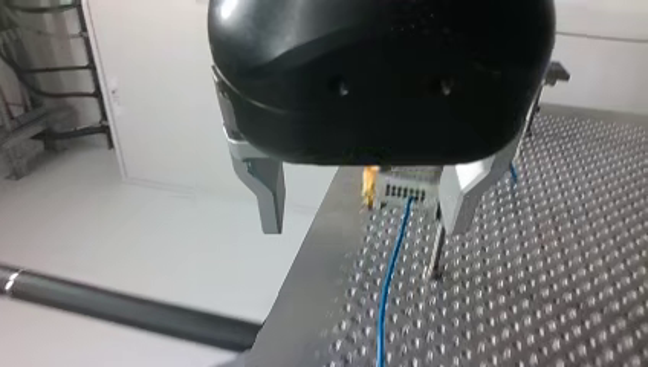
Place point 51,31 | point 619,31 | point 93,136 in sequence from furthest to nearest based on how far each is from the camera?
point 93,136 > point 51,31 > point 619,31

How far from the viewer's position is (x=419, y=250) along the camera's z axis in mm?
473

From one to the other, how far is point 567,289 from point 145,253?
4.434 feet

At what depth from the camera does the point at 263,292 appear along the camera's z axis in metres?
1.377

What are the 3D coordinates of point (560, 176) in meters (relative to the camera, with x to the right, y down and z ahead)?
(0.306, -0.023, 0.616)

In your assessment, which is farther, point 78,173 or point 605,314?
point 78,173

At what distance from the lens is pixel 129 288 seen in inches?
54.18

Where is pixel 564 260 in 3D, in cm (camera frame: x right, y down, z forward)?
(23.7, 6.7, 46.8)

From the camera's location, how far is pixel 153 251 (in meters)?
1.515

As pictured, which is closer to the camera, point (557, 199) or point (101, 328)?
point (557, 199)

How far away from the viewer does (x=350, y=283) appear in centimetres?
42.8

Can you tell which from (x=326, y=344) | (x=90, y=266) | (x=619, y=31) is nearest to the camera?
(x=326, y=344)

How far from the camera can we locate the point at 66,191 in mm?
1787

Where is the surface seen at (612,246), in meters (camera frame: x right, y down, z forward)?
(0.299, 0.056, 0.491)

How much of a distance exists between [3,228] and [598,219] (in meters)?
1.767

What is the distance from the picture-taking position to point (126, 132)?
1732 mm

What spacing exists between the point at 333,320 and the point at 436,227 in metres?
0.178

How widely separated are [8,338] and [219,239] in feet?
2.076

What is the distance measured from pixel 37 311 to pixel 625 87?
1675 mm

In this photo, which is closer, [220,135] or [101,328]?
[101,328]

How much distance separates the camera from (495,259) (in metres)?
0.467

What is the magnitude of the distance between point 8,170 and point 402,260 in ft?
6.373

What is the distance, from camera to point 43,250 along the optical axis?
1502 mm
